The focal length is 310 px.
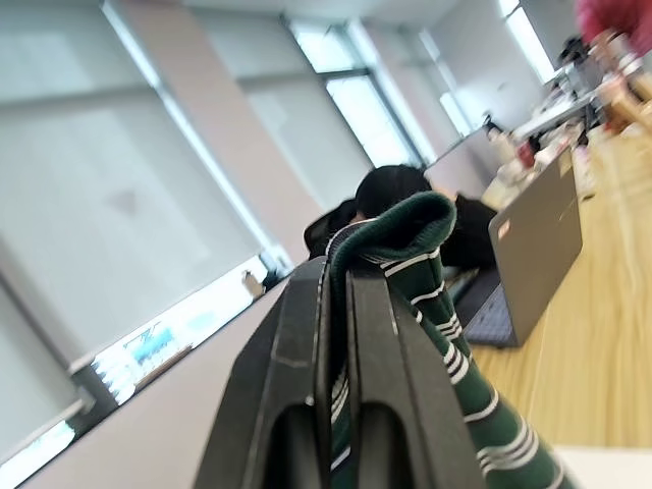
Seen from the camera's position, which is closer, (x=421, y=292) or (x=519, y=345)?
(x=421, y=292)

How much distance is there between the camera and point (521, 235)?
52.6 cm

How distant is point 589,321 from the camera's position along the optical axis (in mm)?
475

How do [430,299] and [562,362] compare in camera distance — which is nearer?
[430,299]

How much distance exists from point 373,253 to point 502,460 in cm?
8.4

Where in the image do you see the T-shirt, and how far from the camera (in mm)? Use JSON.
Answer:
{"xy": [408, 229], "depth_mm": 86}

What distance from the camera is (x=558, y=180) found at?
0.580 m

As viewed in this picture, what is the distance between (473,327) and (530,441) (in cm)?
57.1

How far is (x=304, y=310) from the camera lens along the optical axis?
69mm

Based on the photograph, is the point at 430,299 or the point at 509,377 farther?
the point at 509,377

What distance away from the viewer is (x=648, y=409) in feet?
1.051

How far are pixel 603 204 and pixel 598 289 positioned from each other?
36.9 centimetres

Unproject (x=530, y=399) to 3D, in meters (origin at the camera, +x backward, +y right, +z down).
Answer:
(-0.420, 0.275, 0.192)

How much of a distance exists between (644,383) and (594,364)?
0.063 meters

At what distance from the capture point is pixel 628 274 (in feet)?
1.663

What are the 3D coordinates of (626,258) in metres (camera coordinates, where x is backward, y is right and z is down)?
(-0.543, 0.528, -0.001)

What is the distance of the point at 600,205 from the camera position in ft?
2.497

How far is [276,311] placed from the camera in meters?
0.069
